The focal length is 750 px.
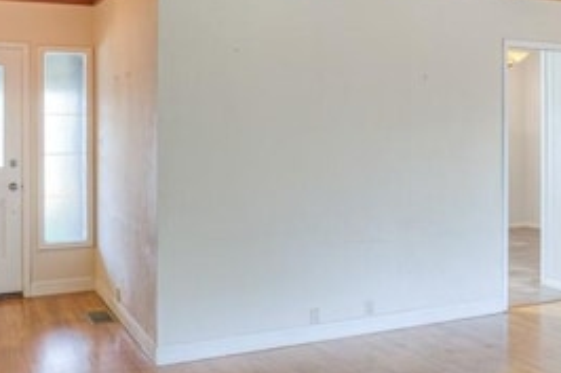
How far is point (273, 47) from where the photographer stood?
5.05 metres

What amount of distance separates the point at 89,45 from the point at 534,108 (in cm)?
709

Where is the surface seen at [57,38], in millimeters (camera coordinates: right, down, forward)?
(-1960, -1306, 6917)

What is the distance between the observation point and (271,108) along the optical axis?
504 centimetres

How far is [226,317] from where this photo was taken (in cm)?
495

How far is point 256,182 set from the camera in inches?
197

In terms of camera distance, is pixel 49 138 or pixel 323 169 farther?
pixel 49 138

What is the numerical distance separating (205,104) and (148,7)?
0.74 meters

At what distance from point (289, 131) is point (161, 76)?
0.92 metres

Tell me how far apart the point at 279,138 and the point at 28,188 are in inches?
114

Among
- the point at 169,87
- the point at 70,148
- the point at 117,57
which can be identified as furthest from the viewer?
the point at 70,148

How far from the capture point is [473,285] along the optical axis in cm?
582

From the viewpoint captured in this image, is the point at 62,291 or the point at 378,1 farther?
the point at 62,291

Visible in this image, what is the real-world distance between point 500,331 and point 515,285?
1702 millimetres

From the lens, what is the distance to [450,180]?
568 cm

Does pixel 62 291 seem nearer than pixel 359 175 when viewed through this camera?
No

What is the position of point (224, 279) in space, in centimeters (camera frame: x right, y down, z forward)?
(-36, 61, 494)

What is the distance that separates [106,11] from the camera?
251 inches

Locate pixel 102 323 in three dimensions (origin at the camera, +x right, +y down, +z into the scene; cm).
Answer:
(-136, 107, 588)

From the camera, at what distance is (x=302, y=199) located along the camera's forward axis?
514 cm

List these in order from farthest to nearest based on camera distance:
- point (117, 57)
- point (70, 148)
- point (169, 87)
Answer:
point (70, 148), point (117, 57), point (169, 87)

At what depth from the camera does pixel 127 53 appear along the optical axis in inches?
219

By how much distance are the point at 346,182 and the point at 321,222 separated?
344 mm
